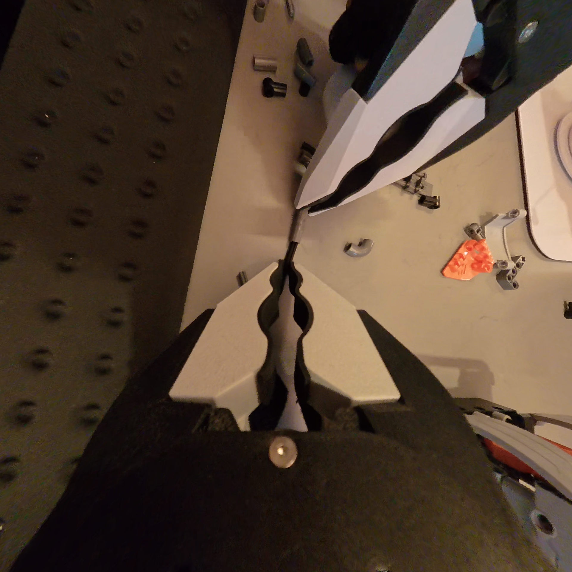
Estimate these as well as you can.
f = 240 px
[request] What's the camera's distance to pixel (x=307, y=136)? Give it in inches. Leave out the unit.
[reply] 6.7
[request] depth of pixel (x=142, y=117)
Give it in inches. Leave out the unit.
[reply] 4.9
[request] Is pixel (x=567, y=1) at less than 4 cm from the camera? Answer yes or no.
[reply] No
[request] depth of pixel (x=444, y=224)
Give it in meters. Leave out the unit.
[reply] 0.195
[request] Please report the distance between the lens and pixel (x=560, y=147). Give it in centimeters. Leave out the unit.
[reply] 23.1
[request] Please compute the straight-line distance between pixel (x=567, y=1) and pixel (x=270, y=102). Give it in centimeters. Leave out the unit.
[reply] 14.0
